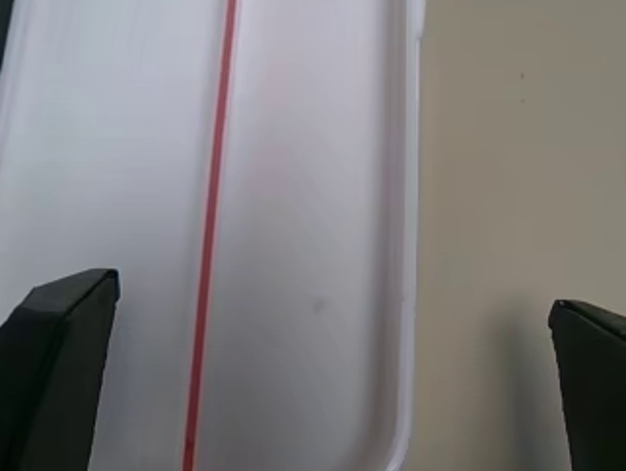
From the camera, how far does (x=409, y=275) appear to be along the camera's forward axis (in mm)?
138

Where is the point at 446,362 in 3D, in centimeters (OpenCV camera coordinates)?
(2.3, 2.2, 13.4)

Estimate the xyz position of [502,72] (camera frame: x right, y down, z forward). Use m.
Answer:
(0.036, -0.031, 0.153)

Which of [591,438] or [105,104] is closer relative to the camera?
[591,438]

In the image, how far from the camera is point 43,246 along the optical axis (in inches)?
5.50

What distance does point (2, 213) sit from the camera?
0.142 metres

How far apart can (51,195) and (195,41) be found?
41 millimetres

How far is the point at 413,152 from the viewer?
146mm

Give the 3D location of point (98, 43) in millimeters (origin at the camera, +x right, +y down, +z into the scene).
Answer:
(-43, -38, 154)

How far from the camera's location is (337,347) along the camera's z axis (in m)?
0.133

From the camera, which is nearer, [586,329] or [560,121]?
[586,329]

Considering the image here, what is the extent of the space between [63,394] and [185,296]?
0.046 m

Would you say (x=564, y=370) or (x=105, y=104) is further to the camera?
(x=105, y=104)

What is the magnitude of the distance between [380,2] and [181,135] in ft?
0.157

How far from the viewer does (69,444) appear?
9.4cm

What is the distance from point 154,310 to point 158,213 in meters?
0.018

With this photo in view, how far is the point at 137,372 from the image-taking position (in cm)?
13.1

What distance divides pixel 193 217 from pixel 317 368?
0.036 meters

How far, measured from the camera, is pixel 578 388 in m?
0.109

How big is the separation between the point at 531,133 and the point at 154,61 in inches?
2.90

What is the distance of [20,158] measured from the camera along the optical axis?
0.146 metres
